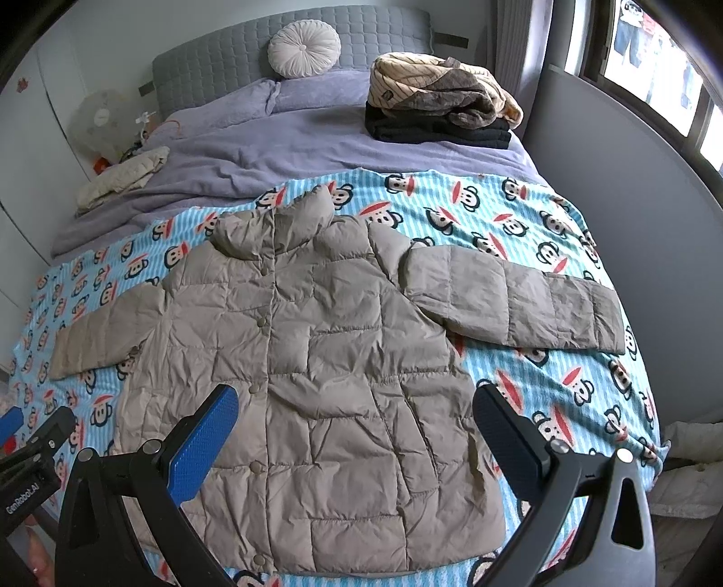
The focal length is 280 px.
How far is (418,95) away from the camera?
0.564 meters

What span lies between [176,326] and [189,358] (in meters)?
0.076

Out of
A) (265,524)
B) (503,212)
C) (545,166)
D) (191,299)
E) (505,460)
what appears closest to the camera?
(505,460)

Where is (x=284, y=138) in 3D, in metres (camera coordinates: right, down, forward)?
(-0.217, -0.526, 0.731)

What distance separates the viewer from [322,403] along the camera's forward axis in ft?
1.051

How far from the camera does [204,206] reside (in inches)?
24.03

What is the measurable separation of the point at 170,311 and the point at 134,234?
0.407 meters

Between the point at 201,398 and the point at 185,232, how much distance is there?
41.9 centimetres

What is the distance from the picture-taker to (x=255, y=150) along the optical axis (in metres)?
0.706

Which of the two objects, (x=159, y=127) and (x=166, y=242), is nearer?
(x=166, y=242)

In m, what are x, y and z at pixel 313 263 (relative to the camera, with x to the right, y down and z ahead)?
(-0.068, -0.074, 0.454)

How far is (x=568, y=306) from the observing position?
1.278 ft

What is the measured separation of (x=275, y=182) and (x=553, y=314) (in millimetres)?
645

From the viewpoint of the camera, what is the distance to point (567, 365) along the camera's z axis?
0.353m

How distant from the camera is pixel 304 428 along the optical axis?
0.312 m

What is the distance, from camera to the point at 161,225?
1.803ft

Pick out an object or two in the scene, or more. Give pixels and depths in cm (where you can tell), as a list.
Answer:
- beige quilted puffer jacket (316,361): 35.9 cm
- blue monkey-print blanket (520,212): 52.5 cm
- window (655,59)

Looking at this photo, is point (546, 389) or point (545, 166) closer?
point (546, 389)
